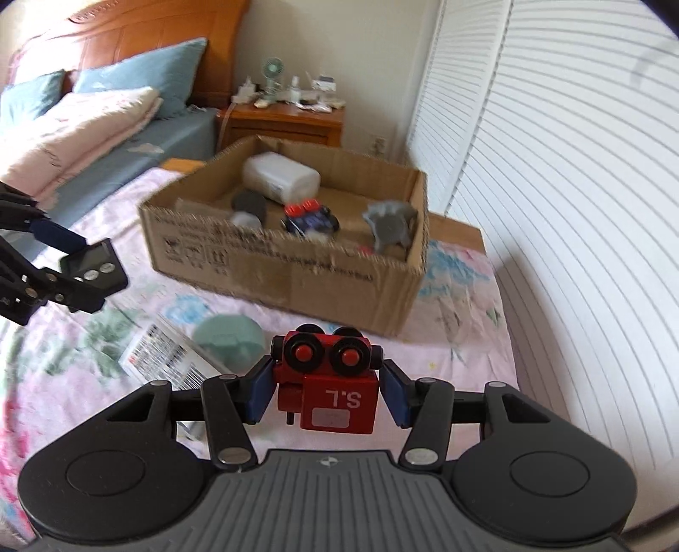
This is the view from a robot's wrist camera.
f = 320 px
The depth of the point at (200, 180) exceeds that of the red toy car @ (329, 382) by 21 centimeters.
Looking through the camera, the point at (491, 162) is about 57 centimeters away.
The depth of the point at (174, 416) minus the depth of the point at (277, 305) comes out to -20 centimeters.
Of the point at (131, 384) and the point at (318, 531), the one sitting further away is the point at (131, 384).
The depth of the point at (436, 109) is 101 centimeters.
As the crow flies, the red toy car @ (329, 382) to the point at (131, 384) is 18 centimeters.
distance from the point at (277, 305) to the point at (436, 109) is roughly 110 centimeters
